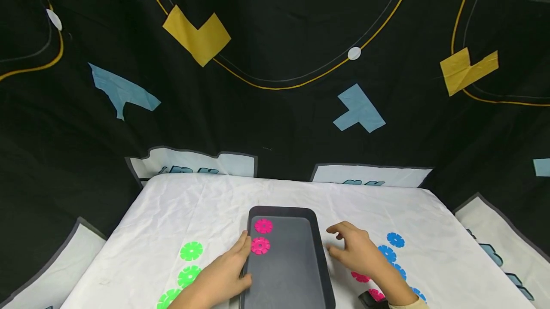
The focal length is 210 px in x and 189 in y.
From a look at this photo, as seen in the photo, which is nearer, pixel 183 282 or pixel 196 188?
pixel 183 282

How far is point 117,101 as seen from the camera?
1.445 ft

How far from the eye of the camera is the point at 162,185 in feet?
2.105

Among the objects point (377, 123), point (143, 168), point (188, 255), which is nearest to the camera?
point (188, 255)

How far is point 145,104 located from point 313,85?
1.299ft

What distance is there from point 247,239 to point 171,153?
15.05 inches

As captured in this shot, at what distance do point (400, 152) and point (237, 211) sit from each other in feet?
1.746

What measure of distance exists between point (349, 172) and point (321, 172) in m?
0.102

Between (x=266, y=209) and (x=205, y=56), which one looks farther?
(x=266, y=209)

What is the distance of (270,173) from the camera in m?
0.703

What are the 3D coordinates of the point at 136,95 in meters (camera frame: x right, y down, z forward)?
(-0.326, -0.147, 0.472)

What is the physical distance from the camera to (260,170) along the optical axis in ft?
2.297

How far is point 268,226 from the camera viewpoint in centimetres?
56.1

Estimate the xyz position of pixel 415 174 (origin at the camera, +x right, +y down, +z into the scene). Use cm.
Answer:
(48.0, 8.2, 74.5)

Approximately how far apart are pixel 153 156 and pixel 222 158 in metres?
0.205

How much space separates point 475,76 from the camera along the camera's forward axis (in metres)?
0.488

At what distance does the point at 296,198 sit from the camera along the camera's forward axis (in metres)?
0.677

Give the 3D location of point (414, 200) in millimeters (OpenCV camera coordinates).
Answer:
(471, 183, 734)

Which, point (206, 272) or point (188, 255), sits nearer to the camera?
point (206, 272)

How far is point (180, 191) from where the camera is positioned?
2.070ft

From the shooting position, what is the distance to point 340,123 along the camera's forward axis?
57.1 centimetres

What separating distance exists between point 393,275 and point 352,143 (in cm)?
37.6

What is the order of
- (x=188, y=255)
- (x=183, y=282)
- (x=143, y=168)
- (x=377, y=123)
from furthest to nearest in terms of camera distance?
(x=143, y=168)
(x=377, y=123)
(x=188, y=255)
(x=183, y=282)
